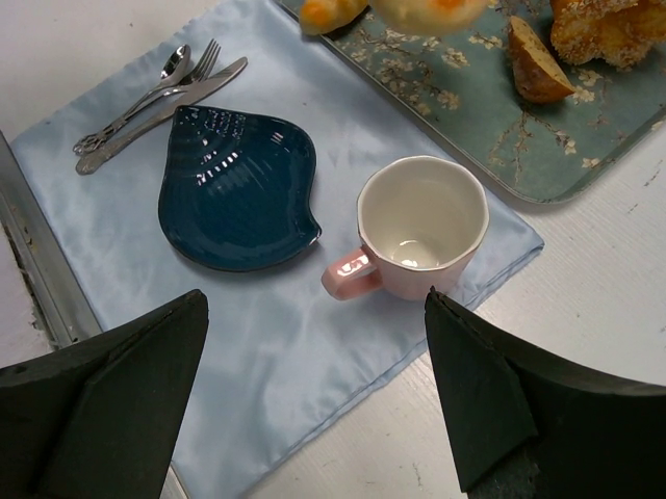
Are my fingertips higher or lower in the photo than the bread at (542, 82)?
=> Lower
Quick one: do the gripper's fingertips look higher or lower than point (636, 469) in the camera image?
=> Higher
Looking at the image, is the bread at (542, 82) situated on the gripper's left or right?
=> Right
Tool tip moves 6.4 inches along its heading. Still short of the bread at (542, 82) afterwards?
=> Yes
